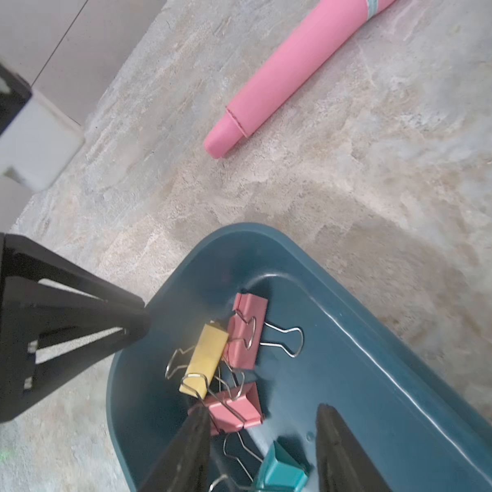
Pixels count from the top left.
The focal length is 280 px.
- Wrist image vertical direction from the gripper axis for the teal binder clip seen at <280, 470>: Down.
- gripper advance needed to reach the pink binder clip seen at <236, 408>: 7.0 cm.
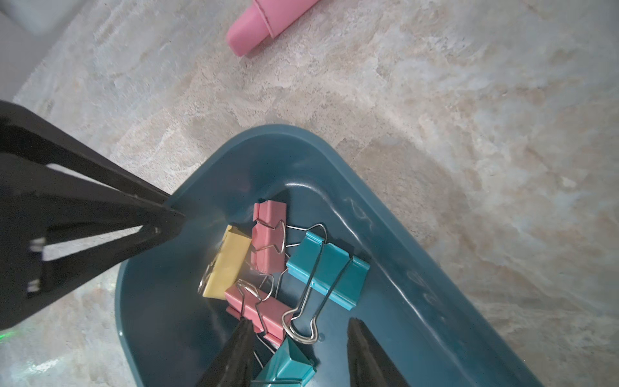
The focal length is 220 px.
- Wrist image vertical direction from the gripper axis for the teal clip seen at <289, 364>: Down.
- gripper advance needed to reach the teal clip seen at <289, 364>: 2.4 cm.
